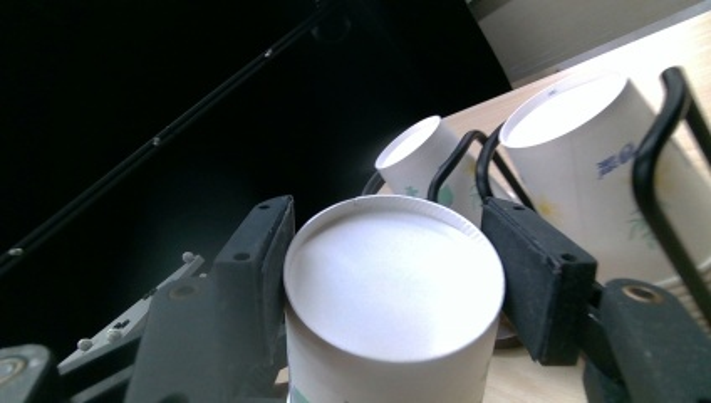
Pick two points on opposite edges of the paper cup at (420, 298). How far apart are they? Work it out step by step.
Physical span ≈ 4.6 cm
Edge pixels: (289, 298), (502, 298)
Span in the image = 502 − 289 = 213 px
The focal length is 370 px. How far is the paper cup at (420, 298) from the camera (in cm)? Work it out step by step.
Distance = focal length × physical span / span in the image = 370 × 4.6 / 213 = 8.0 cm
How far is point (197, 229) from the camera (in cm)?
122.0
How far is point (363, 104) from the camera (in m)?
1.450
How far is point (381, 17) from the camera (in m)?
1.327
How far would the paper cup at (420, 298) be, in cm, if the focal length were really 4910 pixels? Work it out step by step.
Distance = focal length × physical span / span in the image = 4910 × 4.6 / 213 = 106.0 cm
